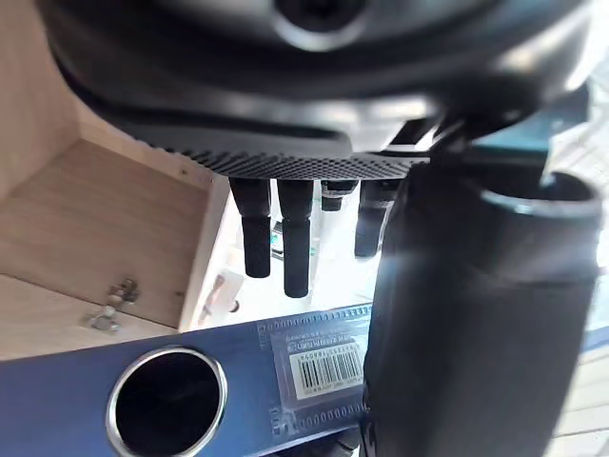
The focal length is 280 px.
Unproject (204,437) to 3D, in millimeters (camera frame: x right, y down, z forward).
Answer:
(-27, 47, 68)

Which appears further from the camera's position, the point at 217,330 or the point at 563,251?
the point at 217,330

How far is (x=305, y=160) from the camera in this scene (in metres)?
0.069

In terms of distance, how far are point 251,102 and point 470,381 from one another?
5.8cm

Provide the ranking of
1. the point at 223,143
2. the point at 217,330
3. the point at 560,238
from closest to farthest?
the point at 560,238, the point at 223,143, the point at 217,330

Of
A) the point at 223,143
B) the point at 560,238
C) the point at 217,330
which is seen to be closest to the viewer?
the point at 560,238

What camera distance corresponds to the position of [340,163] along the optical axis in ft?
0.226

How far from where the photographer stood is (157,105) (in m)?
0.046

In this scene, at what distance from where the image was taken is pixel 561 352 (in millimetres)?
38

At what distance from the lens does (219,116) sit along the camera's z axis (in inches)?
1.93

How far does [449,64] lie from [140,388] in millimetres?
98

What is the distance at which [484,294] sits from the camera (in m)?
0.043

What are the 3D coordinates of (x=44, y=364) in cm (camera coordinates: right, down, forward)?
(-7.8, 3.5, 8.0)

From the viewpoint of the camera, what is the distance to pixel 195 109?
0.047 m

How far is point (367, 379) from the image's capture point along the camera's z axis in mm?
65

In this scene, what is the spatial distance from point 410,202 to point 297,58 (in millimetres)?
30

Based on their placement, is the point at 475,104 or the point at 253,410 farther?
the point at 253,410

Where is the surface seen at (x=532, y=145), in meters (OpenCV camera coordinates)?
(0.031, -0.014, 0.041)

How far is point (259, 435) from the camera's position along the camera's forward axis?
7.9cm

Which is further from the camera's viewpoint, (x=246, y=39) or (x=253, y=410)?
(x=253, y=410)

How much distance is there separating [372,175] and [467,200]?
0.034 metres

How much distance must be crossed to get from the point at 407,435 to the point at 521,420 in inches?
0.87

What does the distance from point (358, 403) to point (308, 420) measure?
15mm
